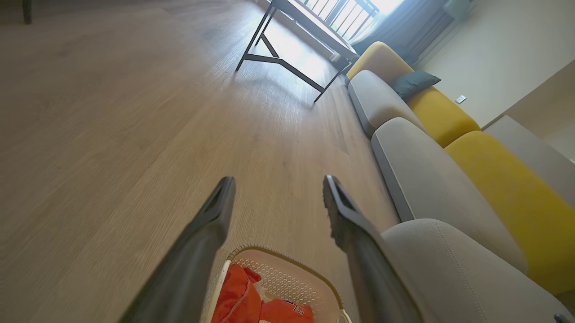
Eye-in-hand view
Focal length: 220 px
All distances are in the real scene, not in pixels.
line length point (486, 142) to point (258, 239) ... 1779 millimetres
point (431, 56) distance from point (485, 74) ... 980 millimetres
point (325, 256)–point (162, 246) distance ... 515 millimetres
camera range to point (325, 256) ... 761 millimetres
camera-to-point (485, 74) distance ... 2076 millimetres
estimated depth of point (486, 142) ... 1518 millimetres
